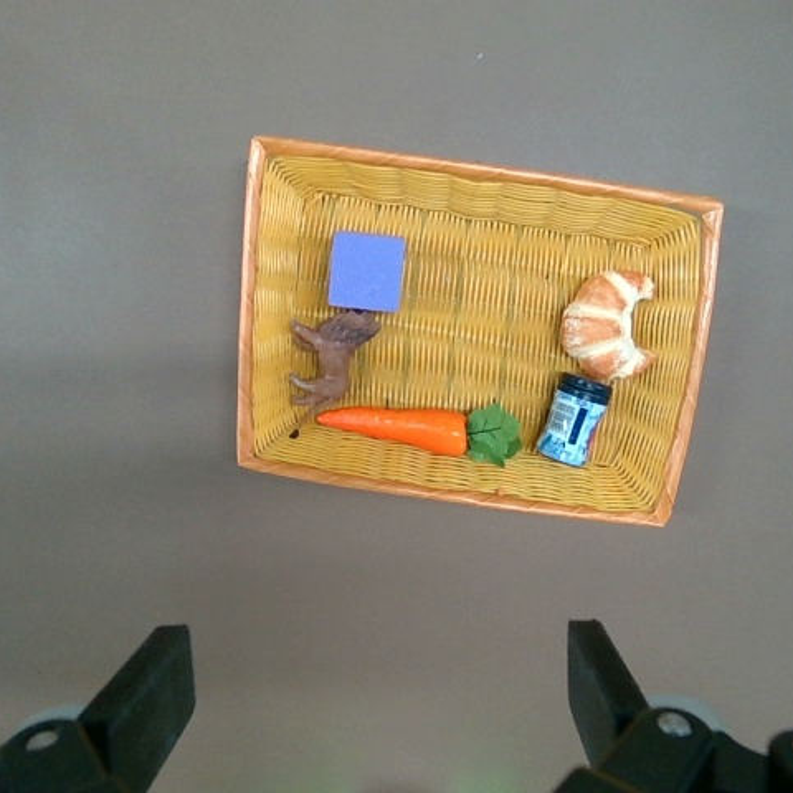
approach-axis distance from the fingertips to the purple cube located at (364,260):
0.382 m.
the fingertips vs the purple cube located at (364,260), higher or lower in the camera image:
Lower.
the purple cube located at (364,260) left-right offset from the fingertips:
Left by 0.036 m.
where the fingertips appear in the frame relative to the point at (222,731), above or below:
Above.
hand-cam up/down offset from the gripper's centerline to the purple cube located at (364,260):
Up by 0.131 m.
